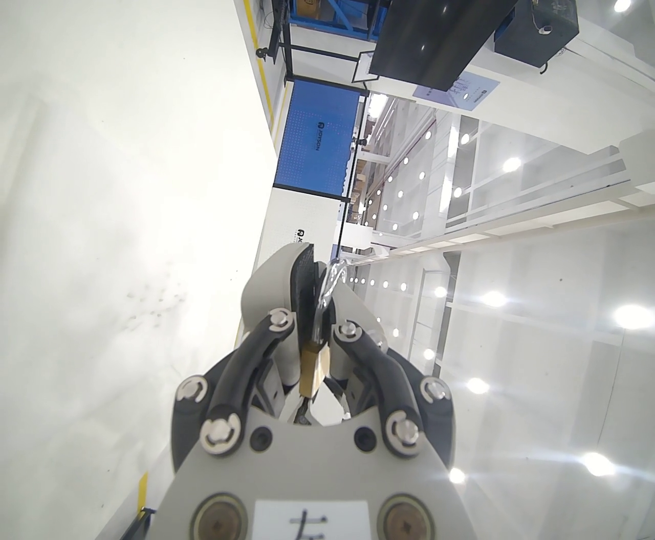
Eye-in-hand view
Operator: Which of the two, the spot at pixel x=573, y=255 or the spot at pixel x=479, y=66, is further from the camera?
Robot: the spot at pixel x=573, y=255
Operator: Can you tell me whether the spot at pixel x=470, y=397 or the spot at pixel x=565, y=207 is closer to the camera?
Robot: the spot at pixel x=565, y=207
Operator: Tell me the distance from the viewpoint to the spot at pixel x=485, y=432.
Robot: 390 centimeters
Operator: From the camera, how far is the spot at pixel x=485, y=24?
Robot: 152 centimeters
